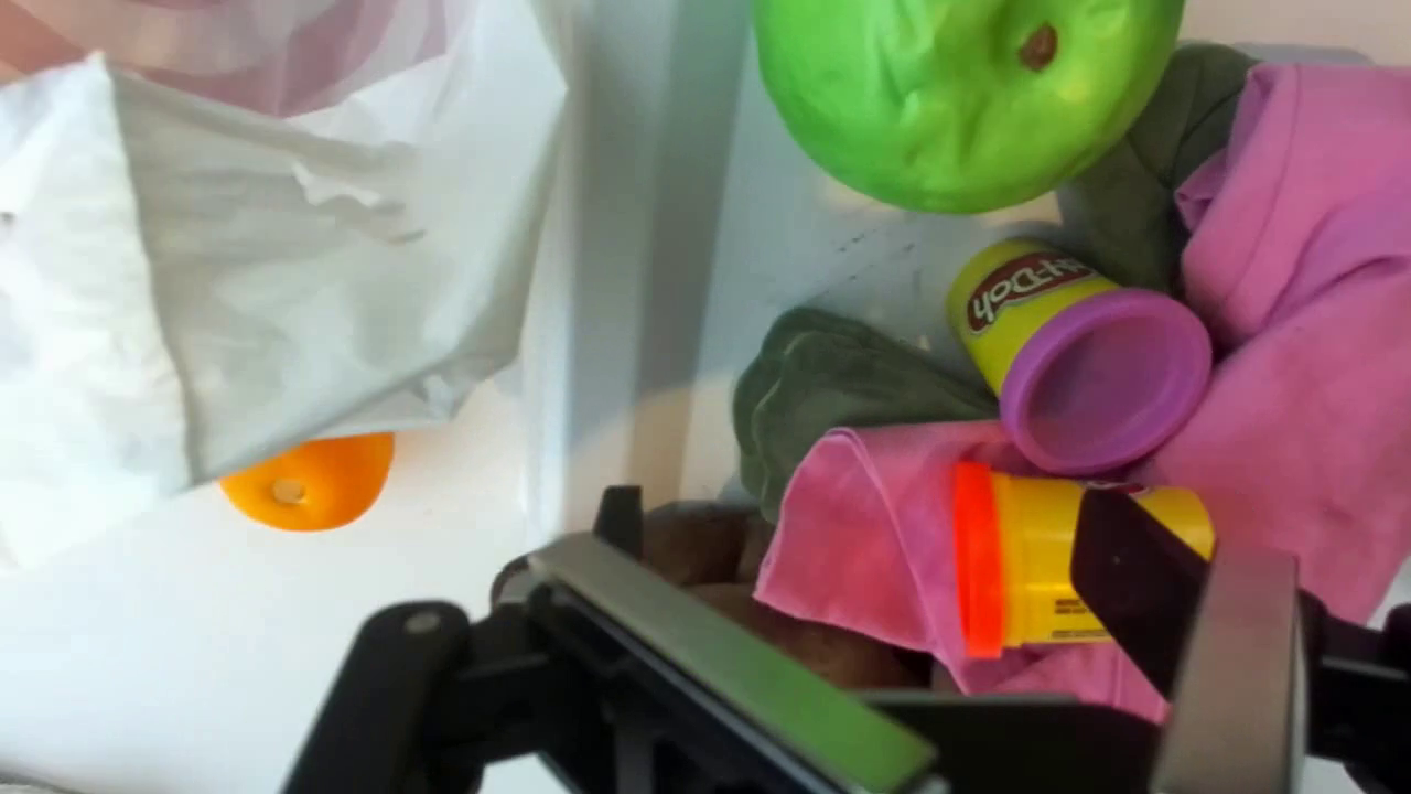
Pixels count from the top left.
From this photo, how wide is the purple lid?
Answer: about 2.0 inches
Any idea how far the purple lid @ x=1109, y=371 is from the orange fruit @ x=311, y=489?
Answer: about 13.2 inches
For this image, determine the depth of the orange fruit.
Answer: about 14.7 inches
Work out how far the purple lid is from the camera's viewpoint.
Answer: about 8.0 inches
